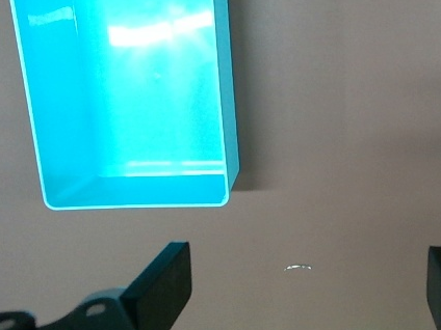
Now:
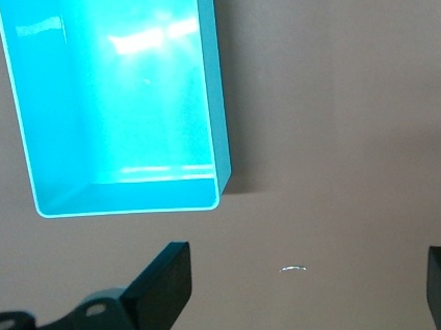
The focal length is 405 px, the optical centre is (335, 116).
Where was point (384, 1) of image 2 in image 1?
[399, 2]
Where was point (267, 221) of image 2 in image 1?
[274, 219]
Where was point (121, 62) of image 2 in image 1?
[132, 55]
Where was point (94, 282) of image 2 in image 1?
[97, 276]
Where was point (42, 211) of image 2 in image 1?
[49, 203]
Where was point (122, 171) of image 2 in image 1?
[129, 165]
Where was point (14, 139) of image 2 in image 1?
[21, 130]
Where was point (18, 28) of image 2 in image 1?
[30, 17]
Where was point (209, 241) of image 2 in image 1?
[215, 237]
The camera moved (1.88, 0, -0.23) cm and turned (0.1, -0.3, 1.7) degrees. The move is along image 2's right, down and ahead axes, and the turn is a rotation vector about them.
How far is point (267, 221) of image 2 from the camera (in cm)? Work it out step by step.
Match in image 1: (274, 219)
Lens distortion: small
Corrected for the turn = (274, 219) rotated by (-0.1, 0.3, -1.7) degrees = (279, 221)
Shift in x = 279 - 267 = 12 px
Pixels from centre = 279 - 335 = -56 px
Depth = (focal length × move right - pixels from centre × move ahead) / shift = (405 × 1.88 - (-56) × (-0.23)) / 12 = (761.4 - 12.88) / 12 = 748.52 / 12 = 62.4 cm
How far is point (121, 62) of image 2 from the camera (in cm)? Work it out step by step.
Match in image 1: (132, 55)
Lens distortion: small
Corrected for the turn = (132, 55) rotated by (-0.1, 0.3, -1.7) degrees = (133, 62)
Shift in x = 133 - 121 = 12 px
Pixels from centre = 133 - 335 = -202 px
Depth = (focal length × move right - pixels from centre × move ahead) / shift = (405 × 1.88 - (-202) × (-0.23)) / 12 = (761.4 - 46.46) / 12 = 714.94 / 12 = 59.6 cm
